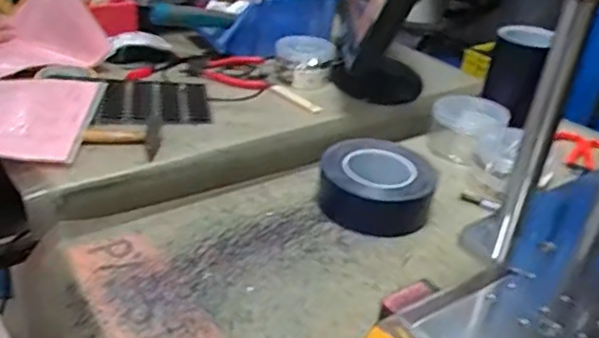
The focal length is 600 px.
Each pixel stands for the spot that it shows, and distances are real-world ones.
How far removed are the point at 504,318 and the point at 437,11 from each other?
2229 millimetres

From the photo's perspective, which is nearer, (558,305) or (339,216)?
(558,305)

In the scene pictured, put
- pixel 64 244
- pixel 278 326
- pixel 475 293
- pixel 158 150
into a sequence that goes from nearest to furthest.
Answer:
1. pixel 475 293
2. pixel 278 326
3. pixel 64 244
4. pixel 158 150

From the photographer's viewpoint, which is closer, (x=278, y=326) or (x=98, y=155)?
(x=278, y=326)

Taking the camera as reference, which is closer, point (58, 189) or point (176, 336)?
point (176, 336)

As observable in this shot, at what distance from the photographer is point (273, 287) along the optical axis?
1.944 ft

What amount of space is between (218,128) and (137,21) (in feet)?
1.33

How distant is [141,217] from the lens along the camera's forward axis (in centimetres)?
68.0

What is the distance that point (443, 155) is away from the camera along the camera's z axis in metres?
0.89

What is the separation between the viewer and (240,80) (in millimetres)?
1007

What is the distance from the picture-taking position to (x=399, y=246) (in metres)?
0.67

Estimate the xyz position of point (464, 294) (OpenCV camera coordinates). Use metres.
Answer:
(0.126, 0.096, 0.478)

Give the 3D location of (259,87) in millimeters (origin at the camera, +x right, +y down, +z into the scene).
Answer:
(-68, -135, 1003)

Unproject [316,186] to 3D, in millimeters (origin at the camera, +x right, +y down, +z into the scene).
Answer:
(20, 21, 746)

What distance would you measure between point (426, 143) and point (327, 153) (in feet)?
0.74

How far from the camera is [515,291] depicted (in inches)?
19.30

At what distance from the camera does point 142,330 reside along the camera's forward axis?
0.53 meters

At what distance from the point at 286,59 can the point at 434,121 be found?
0.28 metres

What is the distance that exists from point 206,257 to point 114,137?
246 mm

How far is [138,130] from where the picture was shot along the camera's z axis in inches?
31.29

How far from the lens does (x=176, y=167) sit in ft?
2.54

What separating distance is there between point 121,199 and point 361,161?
0.971 ft

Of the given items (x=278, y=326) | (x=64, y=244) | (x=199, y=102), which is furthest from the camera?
(x=199, y=102)
